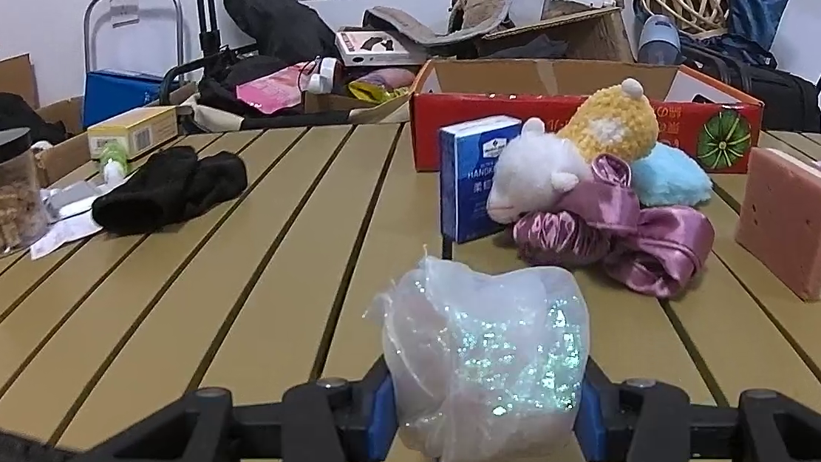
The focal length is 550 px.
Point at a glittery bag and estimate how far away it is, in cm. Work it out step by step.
Position in the image: (485, 357)
Opposite edges: (391, 375), (590, 337)
Span in the image = sqrt((590 - 391)^2 + (375 - 337)^2) = 203 px
Actual span: about 4.8 cm
Distance from the camera = focal length * actual span / span in the image = 550 * 4.8 / 203 = 13.0 cm
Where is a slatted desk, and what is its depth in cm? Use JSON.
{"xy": [212, 290], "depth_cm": 30.2}
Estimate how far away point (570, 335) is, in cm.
12.8
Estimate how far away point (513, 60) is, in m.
0.675
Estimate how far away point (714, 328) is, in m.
0.271
